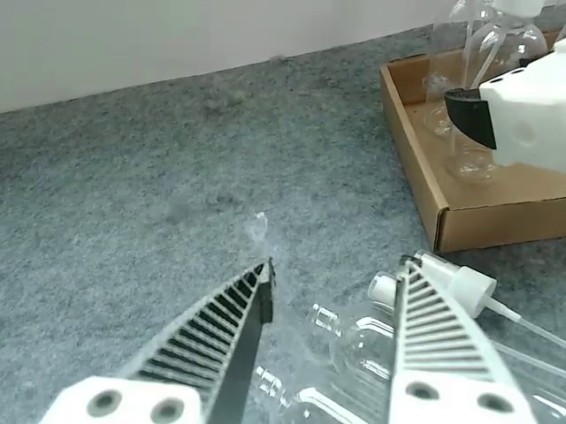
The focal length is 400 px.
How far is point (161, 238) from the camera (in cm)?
29.2
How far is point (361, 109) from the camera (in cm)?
34.3
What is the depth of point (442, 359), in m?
0.085
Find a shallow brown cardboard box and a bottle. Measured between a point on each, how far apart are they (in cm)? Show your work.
Shallow brown cardboard box: pixel (522, 208), depth ≈ 20.7 cm
Bottle: pixel (358, 335), depth ≈ 21.8 cm
Gap across the image ≈ 10.7 cm
Depth gap = 21.8 - 20.7 = 1.1 cm
Straight-line distance = √(gap across the image² + depth gap²) = √(10.7² + 1.1²) = 10.8 cm
